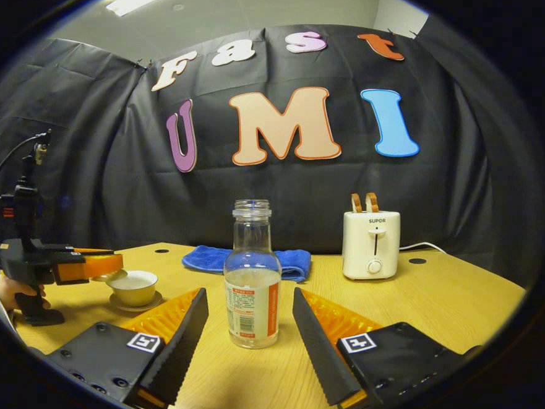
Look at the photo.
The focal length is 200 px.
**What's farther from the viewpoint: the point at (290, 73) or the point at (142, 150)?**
point at (142, 150)

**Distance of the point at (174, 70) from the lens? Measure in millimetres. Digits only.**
789

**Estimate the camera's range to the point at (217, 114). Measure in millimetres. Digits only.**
663

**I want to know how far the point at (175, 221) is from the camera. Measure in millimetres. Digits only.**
759

